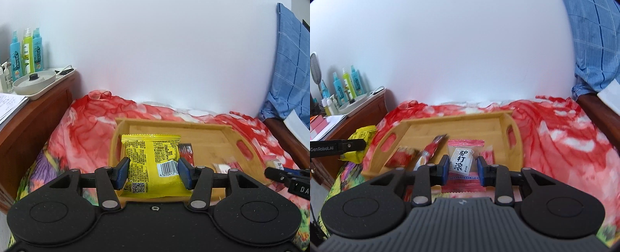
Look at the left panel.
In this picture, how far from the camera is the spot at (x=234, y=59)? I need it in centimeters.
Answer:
57.7 centimeters.
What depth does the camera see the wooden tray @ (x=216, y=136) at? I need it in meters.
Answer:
0.447 meters.
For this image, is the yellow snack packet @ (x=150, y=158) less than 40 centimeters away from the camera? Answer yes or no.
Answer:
Yes.
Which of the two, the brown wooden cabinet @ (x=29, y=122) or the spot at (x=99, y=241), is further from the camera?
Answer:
The brown wooden cabinet @ (x=29, y=122).
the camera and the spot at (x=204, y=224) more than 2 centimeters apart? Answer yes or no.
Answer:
Yes.
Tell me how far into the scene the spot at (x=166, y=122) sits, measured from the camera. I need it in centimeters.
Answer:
44.4 centimeters.
